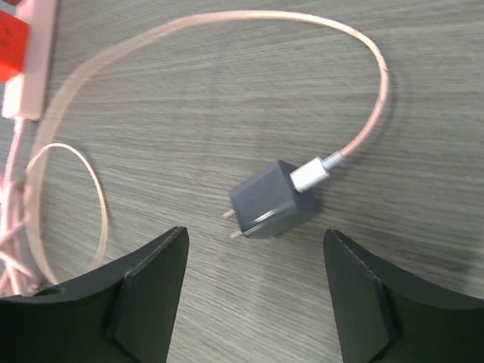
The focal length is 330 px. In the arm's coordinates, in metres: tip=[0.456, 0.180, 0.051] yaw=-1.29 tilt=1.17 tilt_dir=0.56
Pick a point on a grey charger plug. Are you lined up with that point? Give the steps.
Grey charger plug: at (269, 205)
Where the gripper would land, going straight down: (289, 241)
Offset right in the picture ≈ 0.005 m, after correcting for the viewing angle (in raw pixels, the point is left of the landing spot)
Offset up in the picture ≈ 0.015 m
Picture right, in the arm's axes = (cos(yaw), sin(yaw)) = (cos(-1.29), sin(-1.29)) = (0.277, -0.961)
Picture up, in the arm's axes = (-sin(yaw), cos(yaw)) = (0.961, 0.277)
Move = offset right × picture right + offset up × picture up = 0.005 × (0.277, -0.961) + 0.015 × (0.961, 0.277) = (0.016, -0.001) m
New position = tip + move = (0.456, 0.180) + (0.016, -0.001) = (0.472, 0.179) m
Distance to move = √(0.016² + (-0.001)²) = 0.016 m
Lined up (within 0.02 m)? 0.016 < 0.02, so yes
